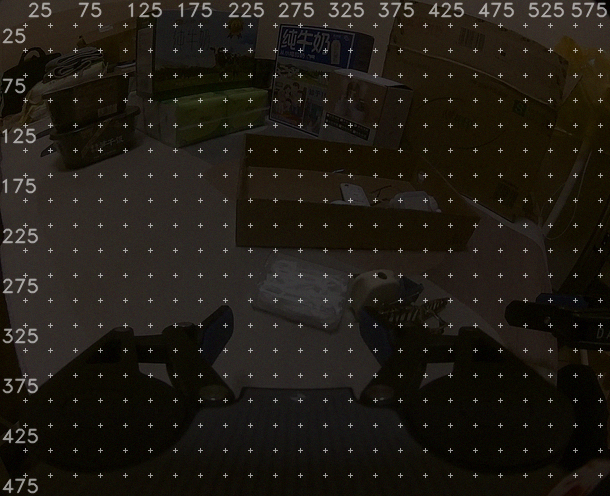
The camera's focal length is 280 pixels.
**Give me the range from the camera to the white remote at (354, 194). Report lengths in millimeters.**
Looks like 431 millimetres.

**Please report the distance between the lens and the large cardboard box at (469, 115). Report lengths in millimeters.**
466 millimetres.

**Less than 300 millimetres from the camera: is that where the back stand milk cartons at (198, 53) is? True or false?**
false

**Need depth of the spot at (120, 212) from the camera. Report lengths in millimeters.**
The spot at (120, 212) sits about 345 millimetres away.

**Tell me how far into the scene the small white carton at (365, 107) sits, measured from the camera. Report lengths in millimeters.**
477 millimetres, roughly.

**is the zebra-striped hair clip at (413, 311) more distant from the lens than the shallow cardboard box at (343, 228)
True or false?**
false

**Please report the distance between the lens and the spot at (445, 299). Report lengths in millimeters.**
It's about 303 millimetres away.

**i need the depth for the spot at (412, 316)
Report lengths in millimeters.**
Roughly 266 millimetres.

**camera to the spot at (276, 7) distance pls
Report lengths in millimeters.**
About 1133 millimetres from the camera.

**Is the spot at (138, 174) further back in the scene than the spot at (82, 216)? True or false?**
true

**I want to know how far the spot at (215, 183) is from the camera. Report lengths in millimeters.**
Maybe 435 millimetres.

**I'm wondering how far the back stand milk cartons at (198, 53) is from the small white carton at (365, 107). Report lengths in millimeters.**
Roughly 373 millimetres in a straight line.

